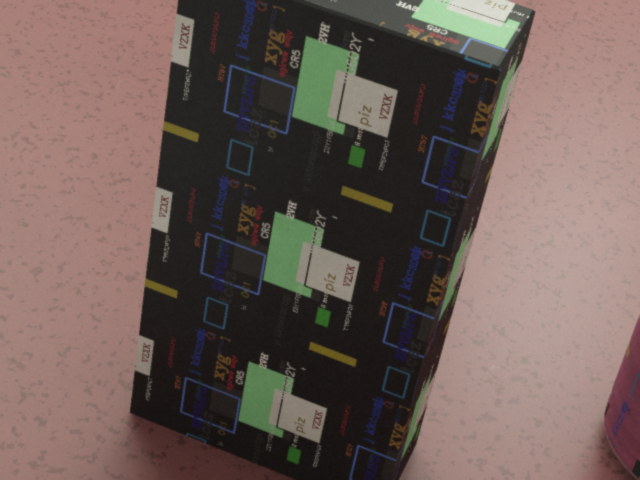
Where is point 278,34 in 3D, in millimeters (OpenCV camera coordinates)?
(-12, -59, 466)

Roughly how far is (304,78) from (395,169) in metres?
0.038

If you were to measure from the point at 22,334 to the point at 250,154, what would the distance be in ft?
0.496

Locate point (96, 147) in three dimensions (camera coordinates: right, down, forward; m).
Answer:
(-0.095, -0.039, 0.696)

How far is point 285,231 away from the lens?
19.86 inches

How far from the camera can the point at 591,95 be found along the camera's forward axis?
2.597 feet

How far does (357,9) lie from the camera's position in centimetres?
45.8

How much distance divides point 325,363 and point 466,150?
100mm

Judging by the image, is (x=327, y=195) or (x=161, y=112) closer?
(x=327, y=195)

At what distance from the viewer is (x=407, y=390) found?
0.522 metres

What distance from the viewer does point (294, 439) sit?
21.78 inches

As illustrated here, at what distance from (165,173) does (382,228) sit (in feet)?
0.236

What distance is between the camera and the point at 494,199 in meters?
0.712

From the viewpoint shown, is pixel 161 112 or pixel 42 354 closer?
pixel 42 354

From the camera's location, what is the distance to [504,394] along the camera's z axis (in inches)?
24.23

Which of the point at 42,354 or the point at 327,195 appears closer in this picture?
the point at 327,195

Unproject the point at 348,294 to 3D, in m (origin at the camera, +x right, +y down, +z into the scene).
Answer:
(0.009, 0.017, 0.509)

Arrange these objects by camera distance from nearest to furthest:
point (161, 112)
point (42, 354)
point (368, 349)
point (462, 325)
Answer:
point (368, 349) < point (42, 354) < point (462, 325) < point (161, 112)

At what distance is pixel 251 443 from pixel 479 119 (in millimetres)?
163

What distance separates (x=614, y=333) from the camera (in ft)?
2.144

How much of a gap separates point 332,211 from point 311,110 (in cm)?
3.5

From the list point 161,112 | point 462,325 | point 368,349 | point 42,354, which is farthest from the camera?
point 161,112

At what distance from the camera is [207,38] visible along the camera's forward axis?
47.5 cm
